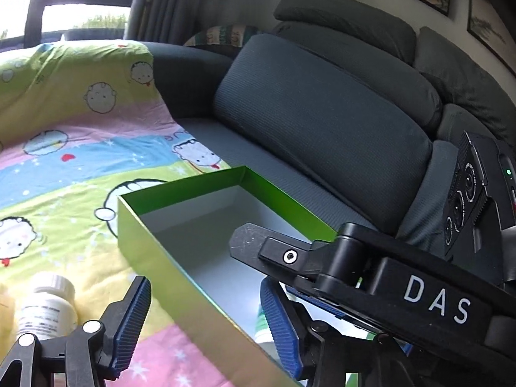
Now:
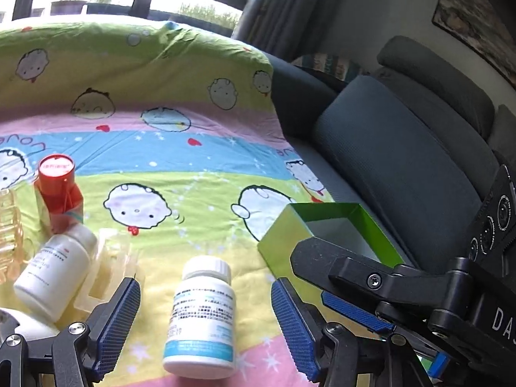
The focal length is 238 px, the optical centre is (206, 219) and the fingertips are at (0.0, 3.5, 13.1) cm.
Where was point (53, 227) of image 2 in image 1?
out of view
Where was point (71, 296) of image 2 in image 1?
out of view
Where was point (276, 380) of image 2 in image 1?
out of view
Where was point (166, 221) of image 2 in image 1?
[32, 245]
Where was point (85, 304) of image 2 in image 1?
out of view
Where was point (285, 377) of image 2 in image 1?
[157, 385]
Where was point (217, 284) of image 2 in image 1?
[42, 299]
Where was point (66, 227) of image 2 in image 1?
out of view
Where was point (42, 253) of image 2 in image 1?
out of view
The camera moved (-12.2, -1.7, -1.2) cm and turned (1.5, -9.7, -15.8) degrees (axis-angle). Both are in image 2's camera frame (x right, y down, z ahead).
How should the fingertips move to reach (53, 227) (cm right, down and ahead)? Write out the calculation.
Match in image 1: out of view, so can't triangulate
Estimated depth ≈ 18.3 cm
Right of the camera ≈ -13.8 cm
Down from the camera ≈ 0.7 cm
Offset = (right, down, depth) - fingertips = (-13.8, 0.7, 18.3) - (0.0, 3.5, 13.1) = (-13.8, -2.8, 5.2) cm
Between the fingers? no
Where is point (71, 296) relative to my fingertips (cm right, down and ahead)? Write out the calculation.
Match in image 1: out of view, so can't triangulate
Estimated depth ≈ 15.6 cm
Right of the camera ≈ -10.4 cm
Down from the camera ≈ 6.0 cm
Offset = (right, down, depth) - fingertips = (-10.4, 6.0, 15.6) - (0.0, 3.5, 13.1) = (-10.4, 2.5, 2.5) cm
Between the fingers? no
